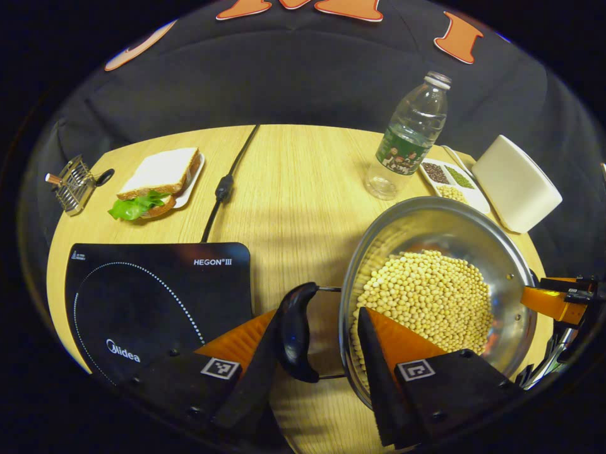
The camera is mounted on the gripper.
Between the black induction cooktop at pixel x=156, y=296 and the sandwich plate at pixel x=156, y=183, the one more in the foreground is the black induction cooktop.
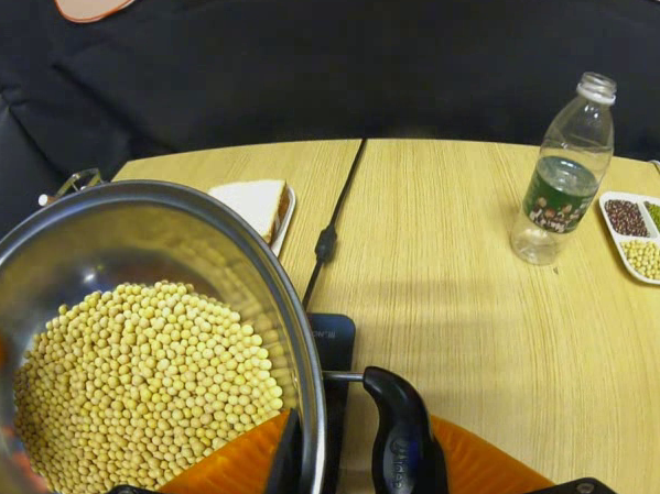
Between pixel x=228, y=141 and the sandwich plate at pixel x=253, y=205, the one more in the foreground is the sandwich plate at pixel x=253, y=205.
